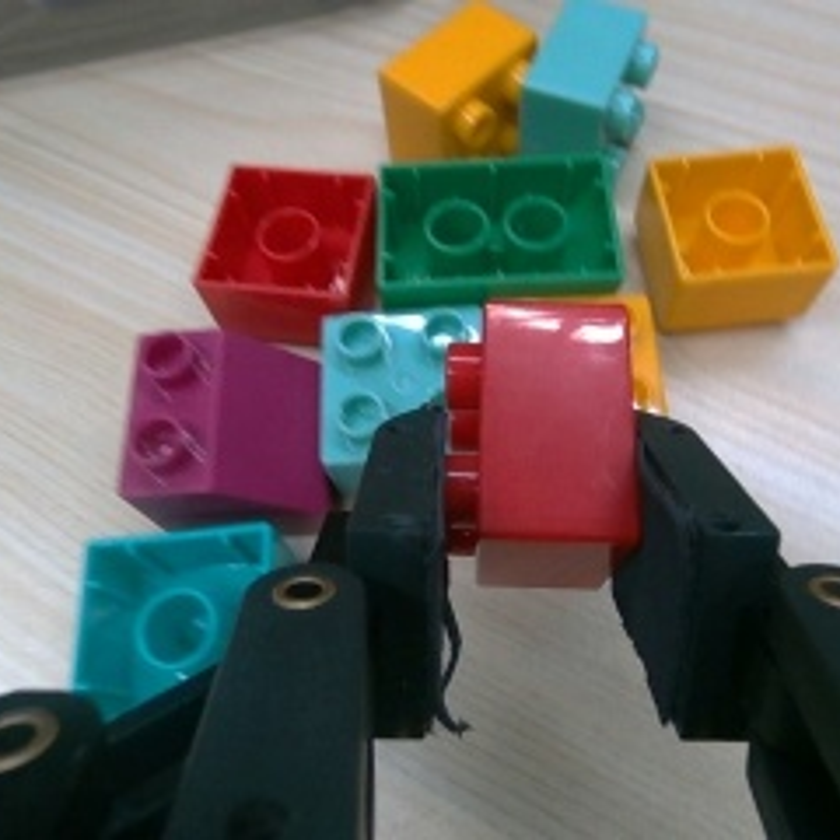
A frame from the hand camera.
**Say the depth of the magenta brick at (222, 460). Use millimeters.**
roughly 128mm

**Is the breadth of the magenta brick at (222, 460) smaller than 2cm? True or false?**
false

